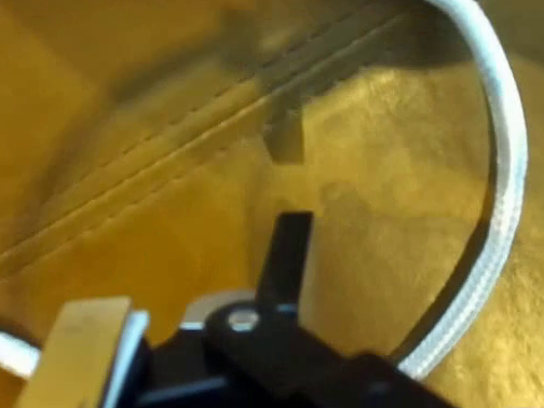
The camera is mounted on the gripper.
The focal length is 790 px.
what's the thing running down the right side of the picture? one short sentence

It's a pale, braided-looking cord or cable.

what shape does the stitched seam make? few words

a diagonal line

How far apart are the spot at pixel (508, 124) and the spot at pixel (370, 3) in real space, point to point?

42 mm

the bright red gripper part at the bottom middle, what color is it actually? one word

Black

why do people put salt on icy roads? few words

to melt the ice

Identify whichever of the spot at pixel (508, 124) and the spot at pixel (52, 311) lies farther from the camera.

the spot at pixel (52, 311)

